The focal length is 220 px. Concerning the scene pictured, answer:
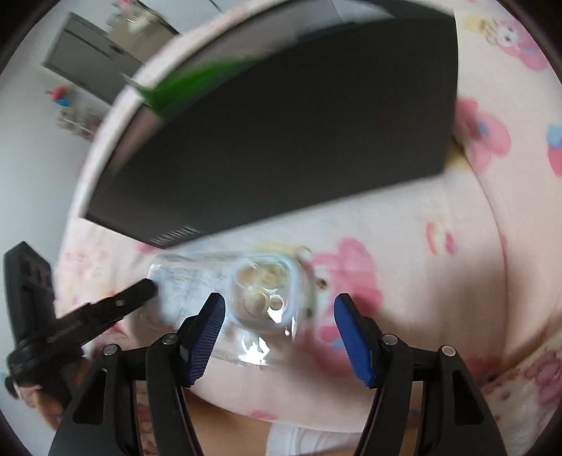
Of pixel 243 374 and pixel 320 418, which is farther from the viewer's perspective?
pixel 243 374

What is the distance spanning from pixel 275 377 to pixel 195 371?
0.241 ft

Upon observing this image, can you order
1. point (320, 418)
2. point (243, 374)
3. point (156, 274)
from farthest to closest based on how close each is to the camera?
point (156, 274) > point (243, 374) > point (320, 418)

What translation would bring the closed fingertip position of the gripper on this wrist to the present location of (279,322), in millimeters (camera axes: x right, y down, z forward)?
(-1, 17, 3)

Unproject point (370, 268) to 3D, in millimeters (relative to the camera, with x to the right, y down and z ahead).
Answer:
(54, 17, 118)

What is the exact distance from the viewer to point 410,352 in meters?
0.062

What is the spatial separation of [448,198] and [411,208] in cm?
2.6

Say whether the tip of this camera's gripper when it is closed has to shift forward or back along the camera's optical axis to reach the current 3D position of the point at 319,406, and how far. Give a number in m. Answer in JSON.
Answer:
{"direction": "back", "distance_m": 0.024}

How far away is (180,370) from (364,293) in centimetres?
10.2

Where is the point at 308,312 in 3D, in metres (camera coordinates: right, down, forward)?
(0.018, 0.045, 0.128)

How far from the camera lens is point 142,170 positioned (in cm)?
8.6

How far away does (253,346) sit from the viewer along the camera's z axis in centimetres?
13.5

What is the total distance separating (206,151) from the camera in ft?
0.270

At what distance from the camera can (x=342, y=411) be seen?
0.098 m

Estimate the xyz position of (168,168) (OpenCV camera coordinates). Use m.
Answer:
(-0.052, -0.034, 0.088)

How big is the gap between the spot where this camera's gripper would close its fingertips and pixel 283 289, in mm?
11

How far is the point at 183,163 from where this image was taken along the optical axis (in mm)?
88

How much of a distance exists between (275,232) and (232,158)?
0.073 meters

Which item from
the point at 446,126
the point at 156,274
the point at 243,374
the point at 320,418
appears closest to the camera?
the point at 446,126

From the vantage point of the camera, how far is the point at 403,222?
11.3cm

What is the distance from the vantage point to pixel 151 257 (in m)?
0.218

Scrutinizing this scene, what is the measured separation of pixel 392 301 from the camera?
10.6 centimetres

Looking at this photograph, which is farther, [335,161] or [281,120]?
[335,161]

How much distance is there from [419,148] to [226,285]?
6.07 inches

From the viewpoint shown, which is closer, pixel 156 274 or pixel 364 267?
pixel 364 267

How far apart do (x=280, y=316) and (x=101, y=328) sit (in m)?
0.148

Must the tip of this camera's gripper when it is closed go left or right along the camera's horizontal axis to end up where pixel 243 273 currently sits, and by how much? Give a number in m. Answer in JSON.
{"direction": "left", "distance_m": 0.027}
